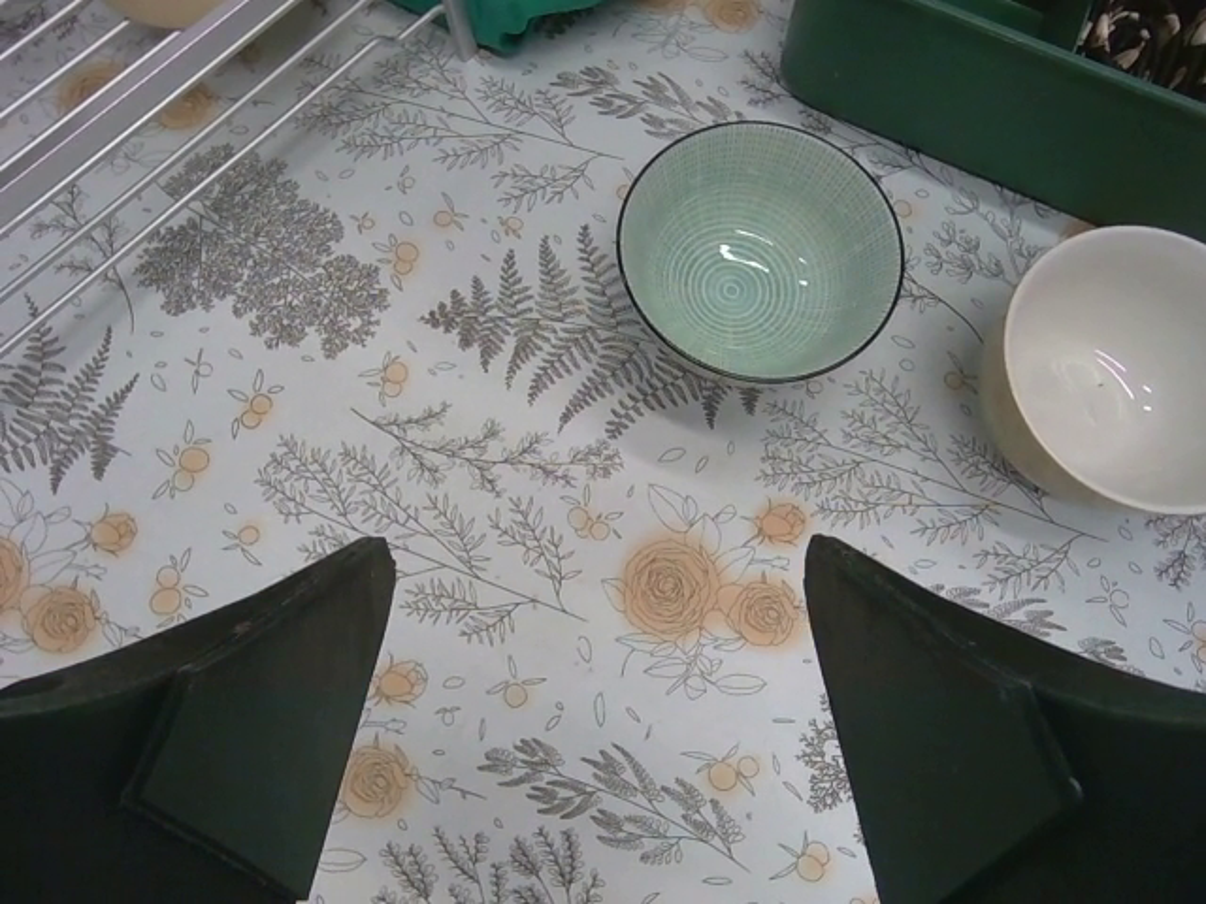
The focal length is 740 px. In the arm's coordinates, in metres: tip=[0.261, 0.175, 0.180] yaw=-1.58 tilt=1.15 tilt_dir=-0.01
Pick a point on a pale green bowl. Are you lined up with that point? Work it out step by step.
Pale green bowl: pixel (760, 240)
Where the gripper would land if lowered straight down: (597, 614)
Gap right in the picture: about 0.072 m
Gap up in the picture: about 0.163 m
Picture right, in the arm's axes = (cos(yaw), sin(yaw)) = (cos(-1.58), sin(-1.58)) = (-0.009, -1.000)
Picture up, in the arm's axes = (-sin(yaw), cos(yaw)) = (1.000, -0.009)
Move = gap right * picture right + gap up * picture up = 0.072 * (-0.009, -1.000) + 0.163 * (1.000, -0.009) = (0.162, -0.073) m
New position = tip + move = (0.261, 0.175) + (0.162, -0.073) = (0.423, 0.102) m
Length of the move = sqrt(0.162^2 + (-0.073)^2) = 0.178 m
Lined up (within 0.02 m)? 0.178 >= 0.02, so no
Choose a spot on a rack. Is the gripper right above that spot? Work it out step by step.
Rack: pixel (110, 117)
Where the gripper would land if lowered straight down: (597, 614)
Gap right in the picture: about -0.170 m
Gap up in the picture: about 0.160 m
Picture right, in the arm's axes = (cos(yaw), sin(yaw)) = (cos(-1.58), sin(-1.58)) = (-0.009, -1.000)
Picture up, in the arm's axes = (-sin(yaw), cos(yaw)) = (1.000, -0.009)
Move = gap right * picture right + gap up * picture up = -0.170 * (-0.009, -1.000) + 0.160 * (1.000, -0.009) = (0.162, 0.169) m
New position = tip + move = (0.261, 0.175) + (0.162, 0.169) = (0.423, 0.344) m
Length of the move = sqrt(0.162^2 + 0.169^2) = 0.234 m
Lined up (within 0.02 m)? 0.234 >= 0.02, so no
